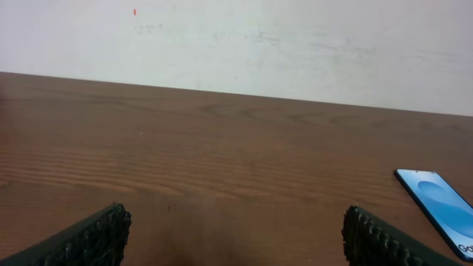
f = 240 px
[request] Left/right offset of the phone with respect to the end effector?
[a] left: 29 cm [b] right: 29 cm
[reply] [b] right: 29 cm
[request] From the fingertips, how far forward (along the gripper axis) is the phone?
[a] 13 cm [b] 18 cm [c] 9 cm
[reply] [b] 18 cm
